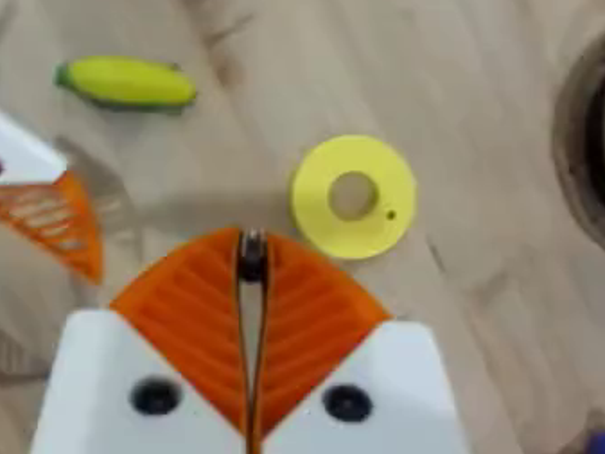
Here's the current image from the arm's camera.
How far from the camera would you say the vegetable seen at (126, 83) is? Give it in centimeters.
I'd say 43 centimeters.
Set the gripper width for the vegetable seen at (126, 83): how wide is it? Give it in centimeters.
3 centimeters
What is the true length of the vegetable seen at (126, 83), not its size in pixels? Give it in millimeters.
Best guess, 93 millimeters.
